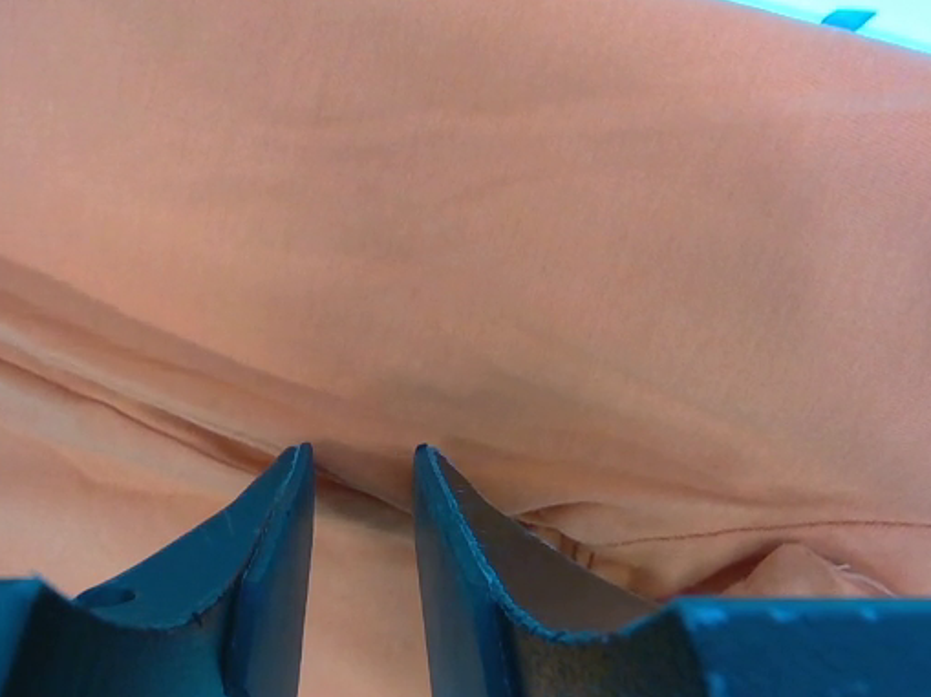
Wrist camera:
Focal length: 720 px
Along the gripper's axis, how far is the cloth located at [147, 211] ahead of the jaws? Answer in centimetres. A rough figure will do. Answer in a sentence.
Looking down the gripper's axis, the fingertips are behind the cloth located at [147, 211] by 5 cm.
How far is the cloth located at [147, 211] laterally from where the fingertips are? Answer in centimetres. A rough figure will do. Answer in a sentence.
Relative to the jaws, the side-to-side position of the cloth located at [147, 211] is 5 cm left.
